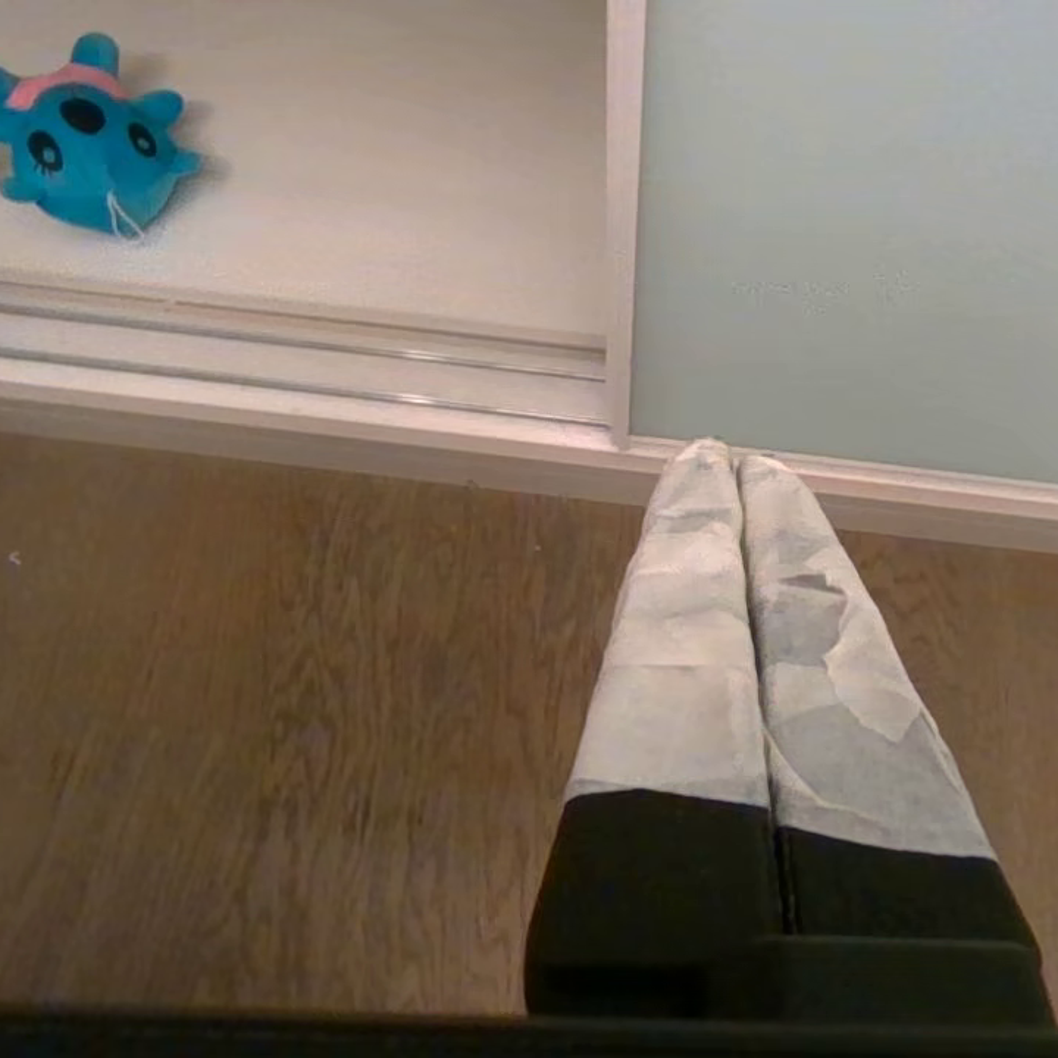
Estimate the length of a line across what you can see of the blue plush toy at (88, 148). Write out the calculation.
Physical size ≈ 14.3 cm
Endpoints: (68, 64), (109, 231)
Apparent size = √((109 - 68)² + (231 - 64)²) = 172 px
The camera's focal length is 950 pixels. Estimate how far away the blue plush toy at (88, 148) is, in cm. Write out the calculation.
Depth = focal length · physical size / apparent size = 950 · 14.3 / 172 = 79.0 cm
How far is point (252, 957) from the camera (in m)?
0.64
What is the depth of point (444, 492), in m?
0.79
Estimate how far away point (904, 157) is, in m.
0.46
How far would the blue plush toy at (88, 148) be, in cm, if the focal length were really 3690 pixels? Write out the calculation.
Depth = focal length · physical size / apparent size = 3690 · 14.3 / 172 = 306.8 cm
